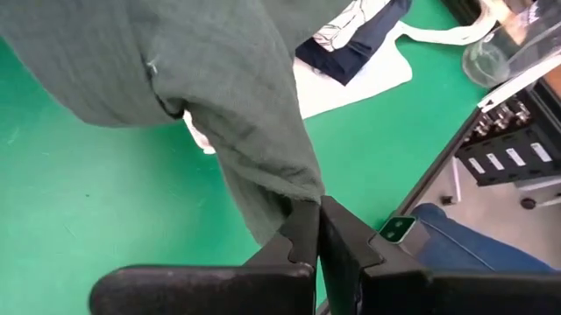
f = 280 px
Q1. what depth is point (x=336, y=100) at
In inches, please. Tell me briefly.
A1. Point (x=336, y=100) has a depth from the camera of 14.9 inches.

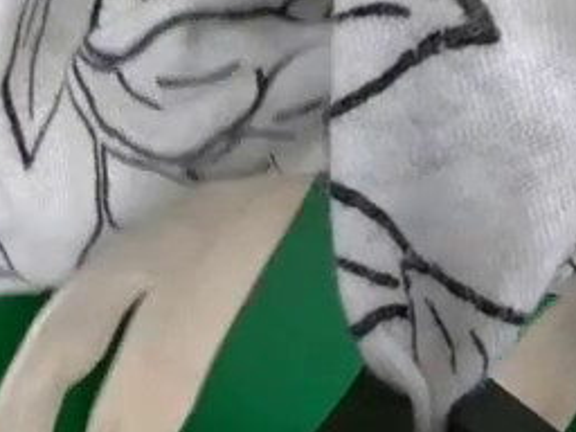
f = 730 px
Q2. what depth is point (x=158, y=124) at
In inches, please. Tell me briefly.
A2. Point (x=158, y=124) has a depth from the camera of 5.7 inches.

